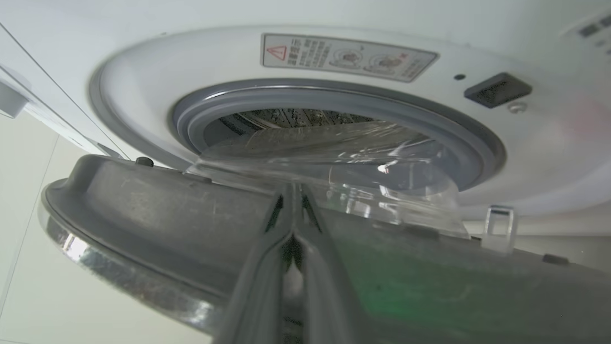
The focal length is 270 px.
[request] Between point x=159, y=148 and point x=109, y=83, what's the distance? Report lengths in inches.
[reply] 6.8 in
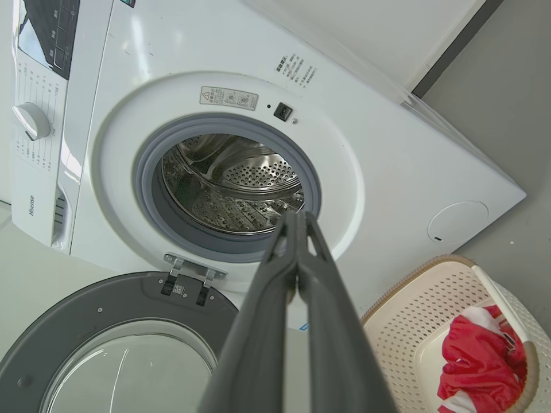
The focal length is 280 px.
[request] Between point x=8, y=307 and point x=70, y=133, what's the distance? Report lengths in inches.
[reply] 29.4 in
